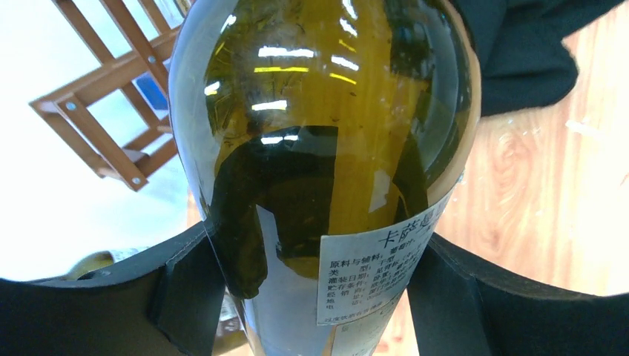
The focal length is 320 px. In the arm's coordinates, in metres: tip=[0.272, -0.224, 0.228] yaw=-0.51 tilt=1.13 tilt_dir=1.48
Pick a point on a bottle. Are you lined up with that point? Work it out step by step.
Bottle: at (324, 90)
Spot straight below the gripper: (462, 218)
Error right in the image: about 0.065 m, ignoring height (the point only appears left of the landing spot because of the viewpoint)
Error up in the image: about 0.025 m
Image right, in the arm's axes = (cos(yaw), sin(yaw)) = (cos(-0.51), sin(-0.51)) = (0.873, -0.488)
Image up, in the arm's axes = (-sin(yaw), cos(yaw)) = (0.488, 0.873)
Move = error right * image right + error up * image up = 0.065 * (0.873, -0.488) + 0.025 * (0.488, 0.873) = (0.069, -0.010) m
New position = tip + move = (0.272, -0.224) + (0.069, -0.010) = (0.341, -0.234) m
Length of the move = sqrt(0.069^2 + (-0.010)^2) = 0.070 m
Lined up (within 0.02 m)? 0.070 >= 0.02, so no
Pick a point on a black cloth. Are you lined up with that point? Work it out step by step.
Black cloth: at (518, 27)
Spot straight below the gripper: (462, 218)
Error right in the image: about 0.059 m
Error up in the image: about 0.160 m
Image right, in the arm's axes = (cos(yaw), sin(yaw)) = (cos(-0.51), sin(-0.51)) = (0.873, -0.488)
Image up, in the arm's axes = (-sin(yaw), cos(yaw)) = (0.488, 0.873)
Move = error right * image right + error up * image up = 0.059 * (0.873, -0.488) + 0.160 * (0.488, 0.873) = (0.130, 0.111) m
New position = tip + move = (0.272, -0.224) + (0.130, 0.111) = (0.402, -0.113) m
Length of the move = sqrt(0.130^2 + 0.111^2) = 0.171 m
Lined up (within 0.02 m)? 0.171 >= 0.02, so no
